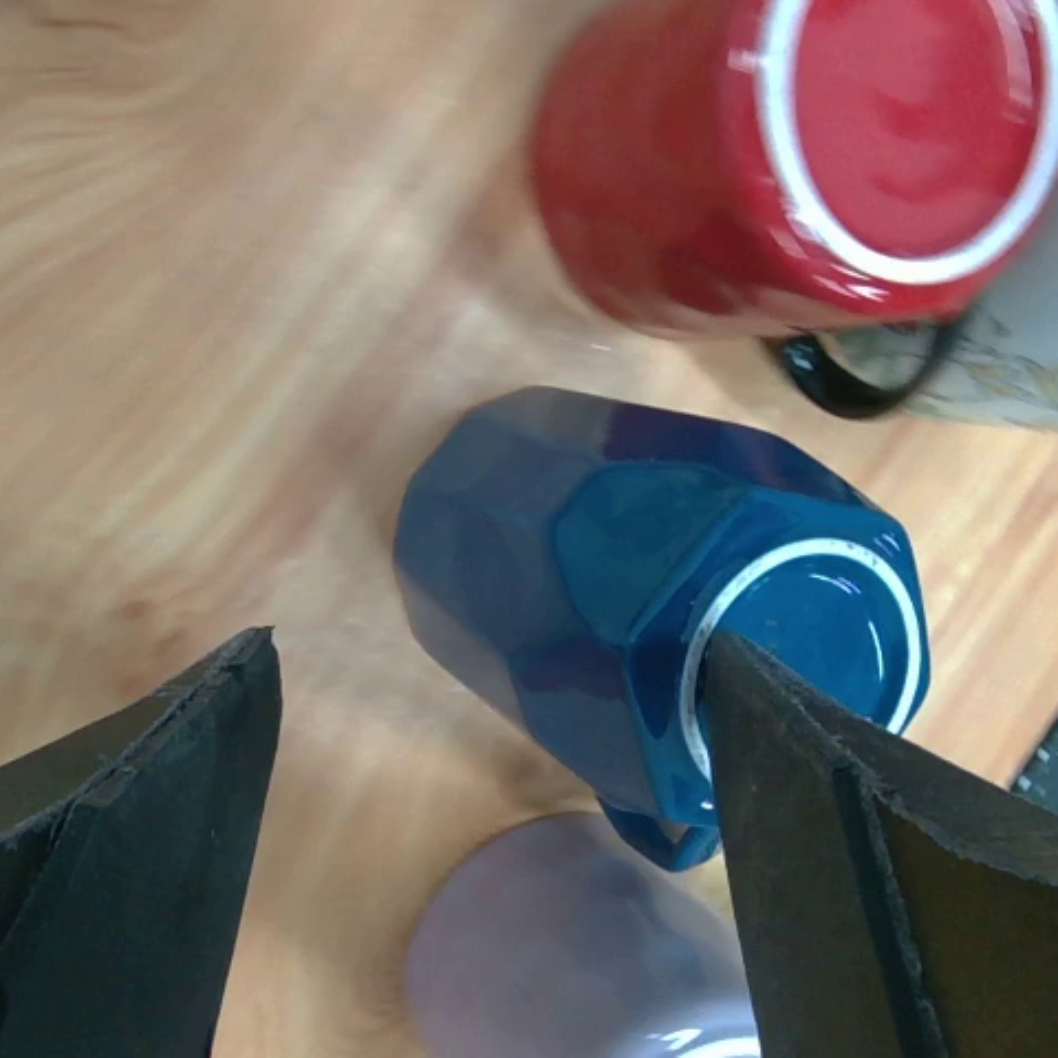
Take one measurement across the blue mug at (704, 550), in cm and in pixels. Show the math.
Actual size ≈ 7.2 cm
Edge pixels: (530, 733), (799, 451)
Size in the image = sqrt((799 - 530)^2 + (733 - 451)^2) = 390 px
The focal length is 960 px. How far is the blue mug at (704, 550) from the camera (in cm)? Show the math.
Distance from the camera = focal length * actual size / size in the image = 960 * 7.2 / 390 = 17.7 cm
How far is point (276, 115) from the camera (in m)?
0.216
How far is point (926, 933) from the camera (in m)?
0.072
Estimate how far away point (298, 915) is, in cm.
25.4
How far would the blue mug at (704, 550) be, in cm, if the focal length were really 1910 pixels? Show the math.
Distance from the camera = focal length * actual size / size in the image = 1910 * 7.2 / 390 = 35.3 cm
